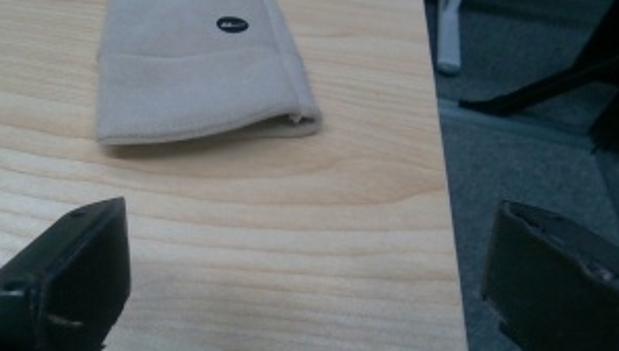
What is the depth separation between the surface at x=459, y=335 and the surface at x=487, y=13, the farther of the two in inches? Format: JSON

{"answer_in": 66.3}

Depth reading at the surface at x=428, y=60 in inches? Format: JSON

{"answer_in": 9.4}

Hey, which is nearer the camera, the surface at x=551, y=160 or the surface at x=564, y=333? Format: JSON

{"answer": "surface at x=564, y=333"}

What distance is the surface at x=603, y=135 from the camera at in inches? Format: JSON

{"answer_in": 50.5}

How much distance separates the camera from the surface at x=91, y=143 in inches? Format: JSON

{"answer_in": 6.4}

